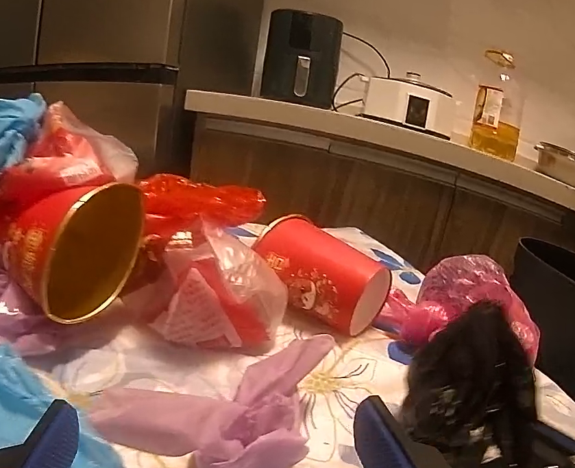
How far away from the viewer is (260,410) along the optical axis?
0.478 ft

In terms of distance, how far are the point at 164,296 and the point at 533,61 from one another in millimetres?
1571

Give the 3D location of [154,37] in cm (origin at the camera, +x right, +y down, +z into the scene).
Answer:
(-26.0, -42.6, 79.9)

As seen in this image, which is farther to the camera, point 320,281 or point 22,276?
point 320,281

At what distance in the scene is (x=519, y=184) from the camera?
0.852m

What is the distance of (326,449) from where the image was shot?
18.7cm

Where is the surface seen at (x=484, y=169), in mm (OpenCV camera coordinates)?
(439, -152, 864)

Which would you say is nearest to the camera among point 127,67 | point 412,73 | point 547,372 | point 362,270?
point 362,270

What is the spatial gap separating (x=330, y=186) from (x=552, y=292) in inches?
25.43

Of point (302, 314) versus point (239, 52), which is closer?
point (302, 314)

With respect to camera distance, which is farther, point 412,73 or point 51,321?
point 412,73

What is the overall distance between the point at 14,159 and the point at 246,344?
17.6 cm

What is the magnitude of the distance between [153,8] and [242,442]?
0.892 meters

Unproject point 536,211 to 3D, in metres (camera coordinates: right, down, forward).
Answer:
(0.590, -0.075, 0.876)

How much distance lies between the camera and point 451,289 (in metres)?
0.278

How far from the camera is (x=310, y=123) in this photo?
0.916 metres

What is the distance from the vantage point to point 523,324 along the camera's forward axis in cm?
26.1

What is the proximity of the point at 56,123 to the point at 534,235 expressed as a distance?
988 millimetres

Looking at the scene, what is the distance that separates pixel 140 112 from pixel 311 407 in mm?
801

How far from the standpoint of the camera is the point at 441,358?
0.593 ft

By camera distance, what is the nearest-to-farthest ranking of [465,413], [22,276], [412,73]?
1. [465,413]
2. [22,276]
3. [412,73]

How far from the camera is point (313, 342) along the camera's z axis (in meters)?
0.191

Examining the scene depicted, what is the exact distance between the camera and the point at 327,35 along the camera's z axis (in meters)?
1.194
